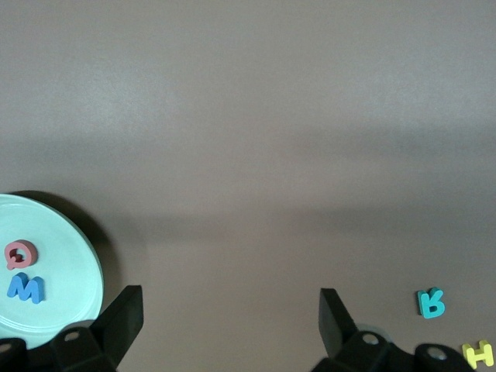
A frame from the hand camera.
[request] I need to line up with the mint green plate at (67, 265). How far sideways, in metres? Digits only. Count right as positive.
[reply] -0.205
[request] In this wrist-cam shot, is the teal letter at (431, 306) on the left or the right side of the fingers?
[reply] right
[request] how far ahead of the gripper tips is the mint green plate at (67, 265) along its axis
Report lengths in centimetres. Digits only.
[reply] 18.2
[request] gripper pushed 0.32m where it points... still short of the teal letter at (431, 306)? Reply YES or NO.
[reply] NO
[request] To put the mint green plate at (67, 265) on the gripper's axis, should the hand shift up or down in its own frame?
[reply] down
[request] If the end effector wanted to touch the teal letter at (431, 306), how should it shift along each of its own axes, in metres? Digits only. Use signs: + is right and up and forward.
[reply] (0.226, -0.094, 0.184)
